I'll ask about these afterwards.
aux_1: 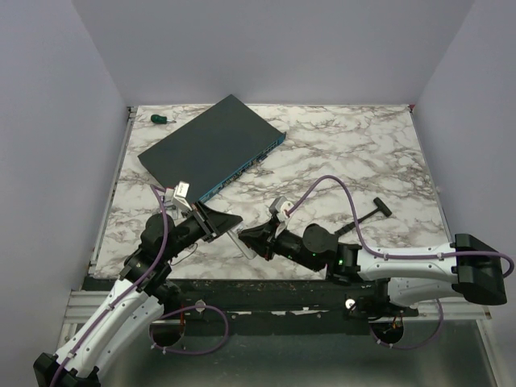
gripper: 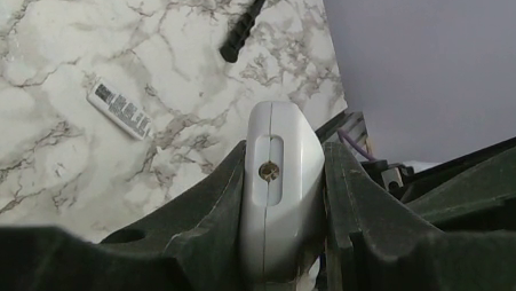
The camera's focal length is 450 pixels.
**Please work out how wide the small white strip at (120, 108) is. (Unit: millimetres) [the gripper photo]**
About 22 mm

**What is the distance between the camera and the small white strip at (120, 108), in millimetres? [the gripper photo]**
About 349 mm

